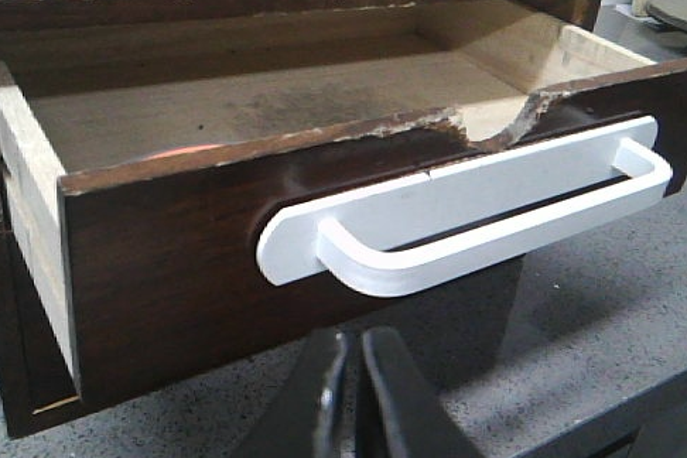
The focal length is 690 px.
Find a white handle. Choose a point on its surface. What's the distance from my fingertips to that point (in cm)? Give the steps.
Where the fingertips would meet: at (354, 379), depth ≈ 11.6 cm
White handle: at (438, 198), depth ≈ 25.2 cm
Forward = object depth - fingertip depth = 25.2 - 11.6 = 13.6 cm
Right of the fingertips ≈ 3.0 cm
Down from the fingertips ≈ -2.7 cm
Distance = √(forward² + right² + down²) = √(13.6² + 3.0² + (-2.7)²) = 14.2 cm
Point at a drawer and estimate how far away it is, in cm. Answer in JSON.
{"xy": [160, 144], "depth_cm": 33.1}
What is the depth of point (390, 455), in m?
0.076
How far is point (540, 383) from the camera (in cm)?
40.0
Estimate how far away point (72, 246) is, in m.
0.186
